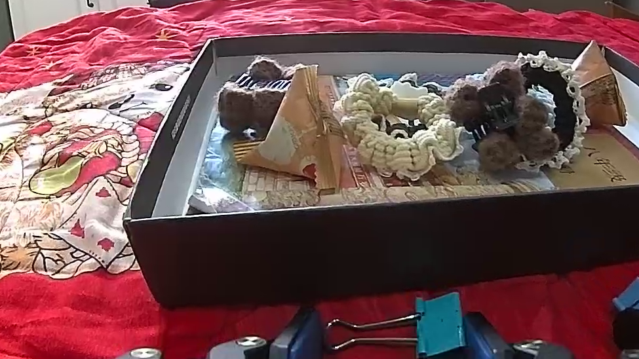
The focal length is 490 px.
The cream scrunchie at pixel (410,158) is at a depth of 0.23 meters.
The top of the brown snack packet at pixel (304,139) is 0.05 meters above the tabletop.
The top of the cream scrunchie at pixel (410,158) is 0.04 meters above the tabletop.
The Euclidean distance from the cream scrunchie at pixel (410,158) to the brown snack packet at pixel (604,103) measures 0.15 meters.
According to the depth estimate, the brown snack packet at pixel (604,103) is 0.29 meters from the camera.
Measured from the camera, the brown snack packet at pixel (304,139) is 0.22 meters away.
